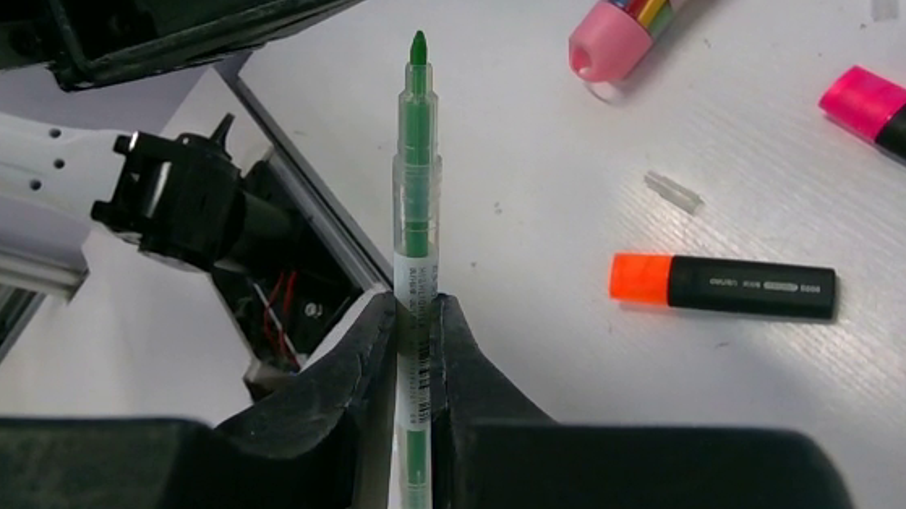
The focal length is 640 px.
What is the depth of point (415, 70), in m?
0.12
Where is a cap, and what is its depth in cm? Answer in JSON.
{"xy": [859, 99], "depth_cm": 29.7}
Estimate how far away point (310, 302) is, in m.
0.49
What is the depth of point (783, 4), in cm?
35.1
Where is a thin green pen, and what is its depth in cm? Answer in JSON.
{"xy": [417, 161], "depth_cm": 12.7}
